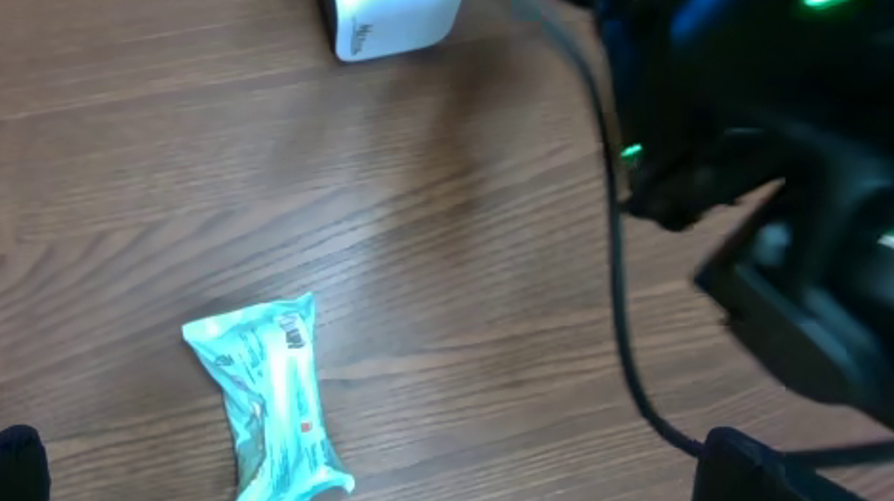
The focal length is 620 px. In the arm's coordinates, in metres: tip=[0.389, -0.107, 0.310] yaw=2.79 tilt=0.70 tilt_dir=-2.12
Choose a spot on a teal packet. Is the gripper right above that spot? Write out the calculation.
Teal packet: pixel (254, 343)
Going straight down, the gripper lands at: (280, 404)
Error right in the image ~ -0.018 m
Error up in the image ~ 0.036 m
Image right, in the arm's axes = (cos(yaw), sin(yaw)) = (cos(2.79), sin(2.79)) = (-0.939, 0.344)
Image up, in the arm's axes = (-sin(yaw), cos(yaw)) = (-0.344, -0.939)
Move = error right * image right + error up * image up = -0.018 * (-0.939, 0.344) + 0.036 * (-0.344, -0.939) = (0.005, -0.040) m
Target = tip + move = (0.389, -0.107) + (0.005, -0.040) = (0.394, -0.147) m
Length of the move = sqrt(0.005**2 + (-0.040)**2) = 0.040 m
Lined up (within 0.02 m)? 0.040 >= 0.02, so no
